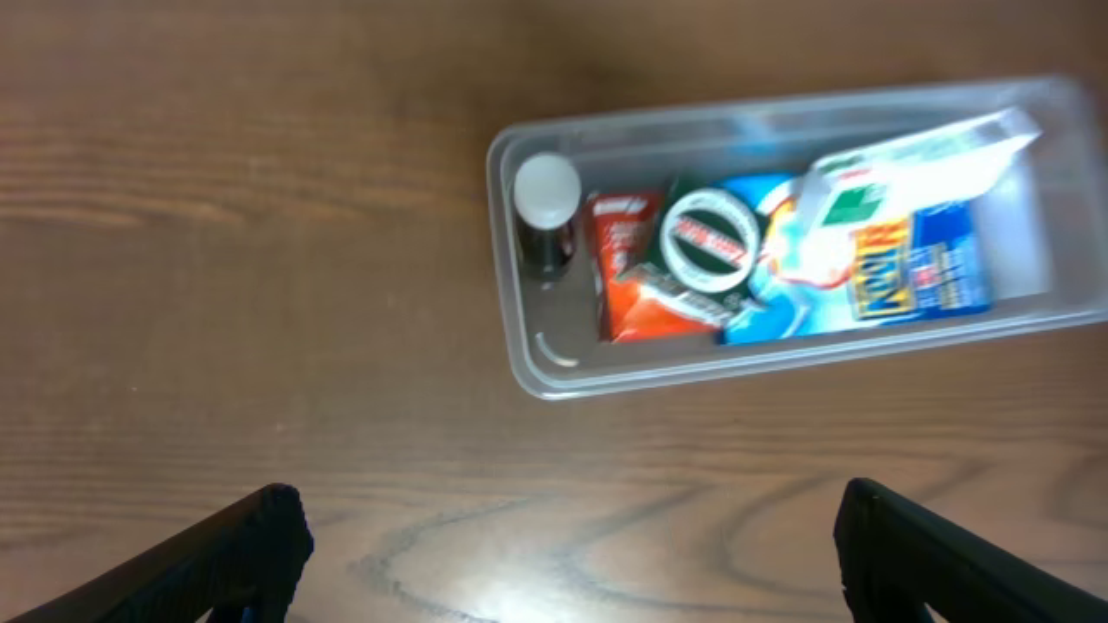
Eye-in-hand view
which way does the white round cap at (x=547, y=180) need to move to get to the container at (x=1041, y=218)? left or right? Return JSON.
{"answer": "right"}
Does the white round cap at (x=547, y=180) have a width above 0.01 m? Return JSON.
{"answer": true}
